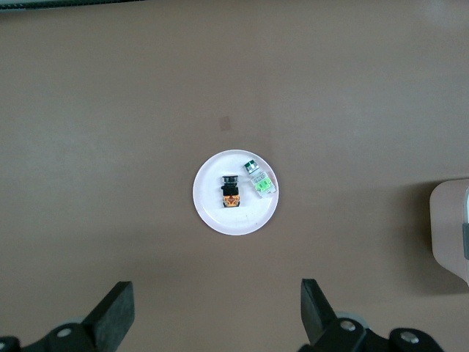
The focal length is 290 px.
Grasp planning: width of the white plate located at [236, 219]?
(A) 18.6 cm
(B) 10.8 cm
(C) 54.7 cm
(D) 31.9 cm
A
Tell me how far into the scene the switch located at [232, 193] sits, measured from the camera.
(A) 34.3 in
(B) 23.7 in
B
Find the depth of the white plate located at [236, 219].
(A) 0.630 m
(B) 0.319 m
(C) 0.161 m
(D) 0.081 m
A
